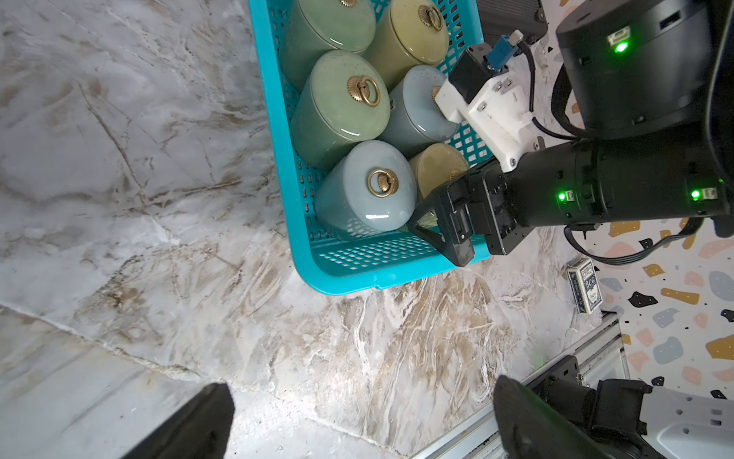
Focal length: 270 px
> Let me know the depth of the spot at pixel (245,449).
246 millimeters.
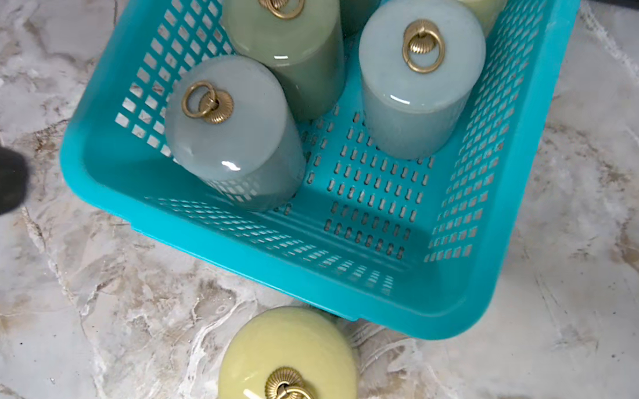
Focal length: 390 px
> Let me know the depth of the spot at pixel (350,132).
342 millimeters.
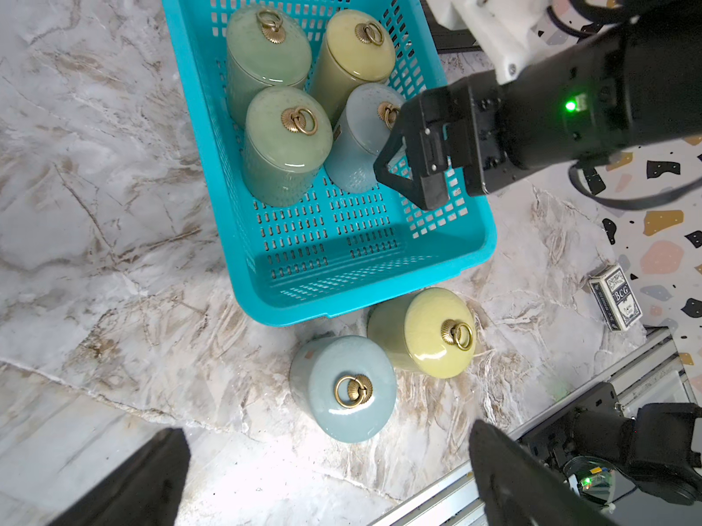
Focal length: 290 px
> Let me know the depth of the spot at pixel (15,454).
209 millimeters.
